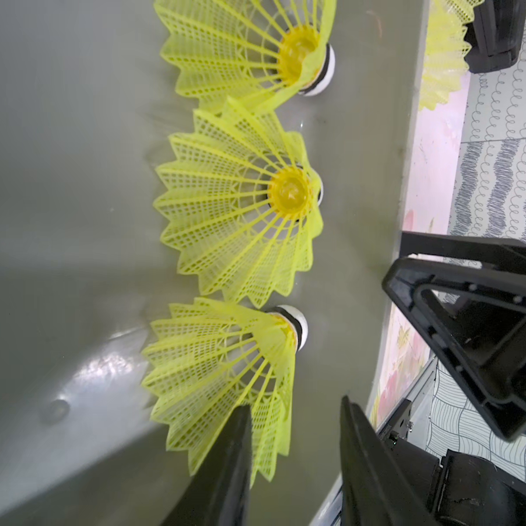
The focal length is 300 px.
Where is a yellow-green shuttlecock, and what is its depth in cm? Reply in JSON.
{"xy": [237, 205], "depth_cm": 13.2}
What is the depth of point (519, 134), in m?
0.521
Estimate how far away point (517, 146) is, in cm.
52.3
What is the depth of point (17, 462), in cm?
8.9
